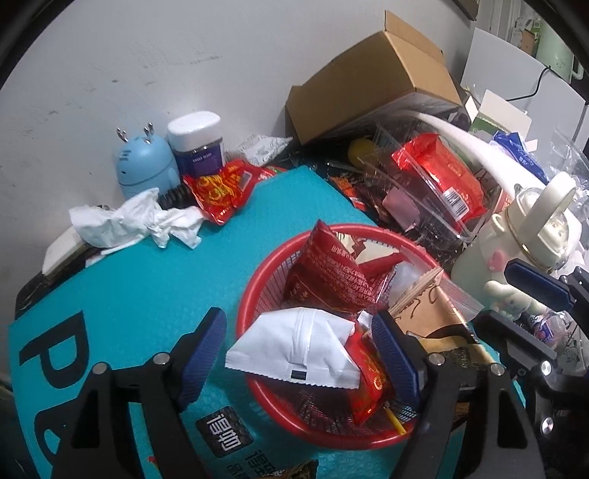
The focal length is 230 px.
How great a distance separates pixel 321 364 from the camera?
11.1cm

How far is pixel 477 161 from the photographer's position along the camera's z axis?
211mm

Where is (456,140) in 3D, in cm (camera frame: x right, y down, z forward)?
(20.7, -13.0, 22.7)

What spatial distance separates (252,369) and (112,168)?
12.68 inches

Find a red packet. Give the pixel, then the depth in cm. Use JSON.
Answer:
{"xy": [442, 175], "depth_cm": 26.1}

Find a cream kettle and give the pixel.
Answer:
(526, 228)

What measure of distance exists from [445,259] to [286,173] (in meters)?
0.259

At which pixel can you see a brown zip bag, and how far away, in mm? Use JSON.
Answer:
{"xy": [423, 316], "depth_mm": 116}

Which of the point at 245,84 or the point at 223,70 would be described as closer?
the point at 223,70

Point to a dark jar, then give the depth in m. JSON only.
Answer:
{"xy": [197, 145], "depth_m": 0.263}

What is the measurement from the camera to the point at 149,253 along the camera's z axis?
0.236 metres

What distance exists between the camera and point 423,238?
294mm

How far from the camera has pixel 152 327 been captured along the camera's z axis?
0.186 metres

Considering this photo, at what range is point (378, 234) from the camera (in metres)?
0.200

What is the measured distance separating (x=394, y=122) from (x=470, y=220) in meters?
0.186

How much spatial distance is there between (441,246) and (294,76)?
362 mm

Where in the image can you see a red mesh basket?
(268,407)

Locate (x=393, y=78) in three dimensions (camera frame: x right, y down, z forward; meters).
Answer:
(0.113, -0.189, 0.206)

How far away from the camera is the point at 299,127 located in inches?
14.73

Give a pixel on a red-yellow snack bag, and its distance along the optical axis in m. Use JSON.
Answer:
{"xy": [222, 190], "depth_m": 0.266}

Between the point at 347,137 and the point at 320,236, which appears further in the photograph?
the point at 347,137

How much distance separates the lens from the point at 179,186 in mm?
264

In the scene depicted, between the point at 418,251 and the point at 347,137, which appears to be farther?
the point at 347,137
